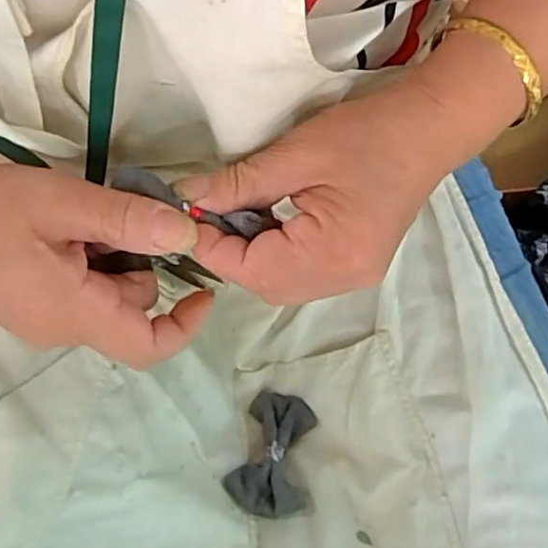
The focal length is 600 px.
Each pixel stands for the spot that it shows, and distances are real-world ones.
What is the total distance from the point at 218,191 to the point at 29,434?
16.4 cm

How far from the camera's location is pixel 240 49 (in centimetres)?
17.8

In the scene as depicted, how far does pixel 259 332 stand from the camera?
0.384m

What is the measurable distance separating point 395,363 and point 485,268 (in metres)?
0.077

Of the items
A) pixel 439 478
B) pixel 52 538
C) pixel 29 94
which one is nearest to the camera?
pixel 29 94

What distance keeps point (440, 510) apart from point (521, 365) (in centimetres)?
9.3

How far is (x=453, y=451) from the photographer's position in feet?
1.113

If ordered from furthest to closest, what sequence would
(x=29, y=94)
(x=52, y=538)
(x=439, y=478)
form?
(x=439, y=478) → (x=52, y=538) → (x=29, y=94)

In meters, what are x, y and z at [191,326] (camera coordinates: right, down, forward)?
(-0.037, 0.023, 0.275)

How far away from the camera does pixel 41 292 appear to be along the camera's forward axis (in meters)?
0.239

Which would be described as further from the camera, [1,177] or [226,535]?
[226,535]

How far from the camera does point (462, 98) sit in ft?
0.819

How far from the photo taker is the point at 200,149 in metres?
0.300

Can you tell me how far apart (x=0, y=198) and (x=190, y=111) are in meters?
0.094

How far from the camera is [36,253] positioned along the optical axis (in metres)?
0.234

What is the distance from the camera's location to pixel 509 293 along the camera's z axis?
354 millimetres

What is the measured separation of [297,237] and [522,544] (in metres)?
0.212

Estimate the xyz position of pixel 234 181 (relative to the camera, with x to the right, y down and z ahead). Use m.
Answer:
(-0.017, -0.040, 0.257)

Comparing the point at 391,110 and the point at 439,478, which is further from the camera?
the point at 439,478

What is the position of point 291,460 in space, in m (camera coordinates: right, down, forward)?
(0.011, 0.117, 0.395)

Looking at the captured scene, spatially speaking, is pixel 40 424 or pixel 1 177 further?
pixel 40 424

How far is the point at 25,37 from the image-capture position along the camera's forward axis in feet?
0.677

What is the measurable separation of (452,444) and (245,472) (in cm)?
12.8
